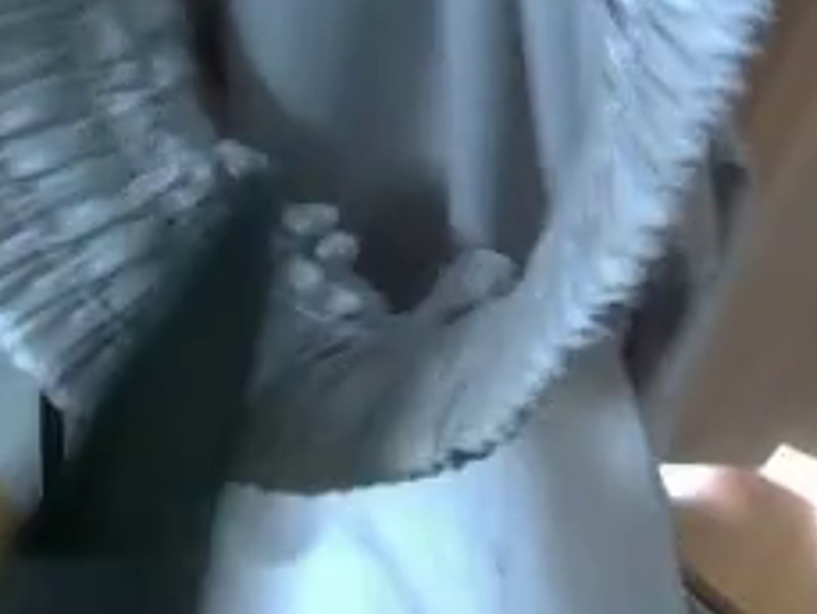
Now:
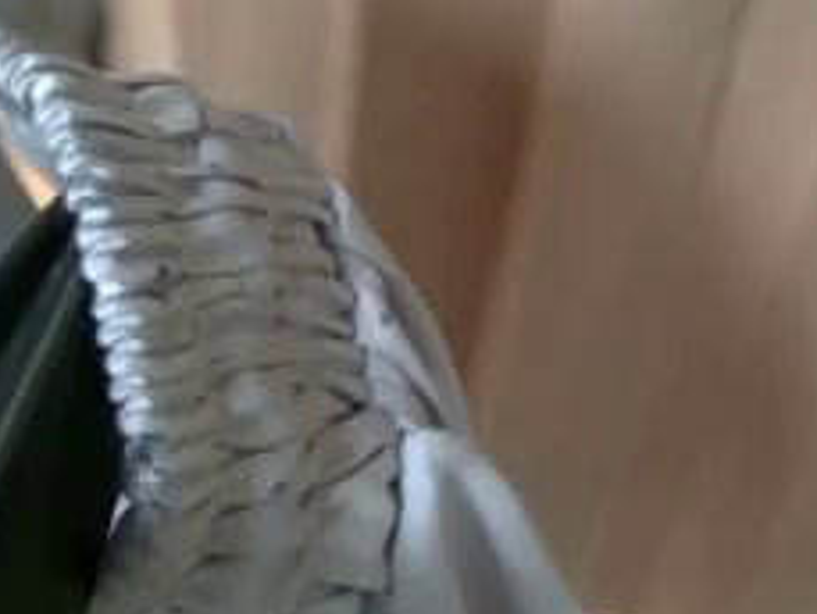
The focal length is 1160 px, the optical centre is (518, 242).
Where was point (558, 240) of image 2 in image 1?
out of view
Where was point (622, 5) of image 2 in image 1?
out of view
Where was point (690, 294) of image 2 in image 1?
out of view
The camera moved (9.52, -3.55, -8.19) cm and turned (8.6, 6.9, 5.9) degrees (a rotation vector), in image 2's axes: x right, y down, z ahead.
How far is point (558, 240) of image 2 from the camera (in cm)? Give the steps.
Same point in image 1: out of view, so can't triangulate
Depth ≈ 73.6 cm
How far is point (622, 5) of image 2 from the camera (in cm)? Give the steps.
Same point in image 1: out of view, so can't triangulate
Depth ≈ 59.5 cm
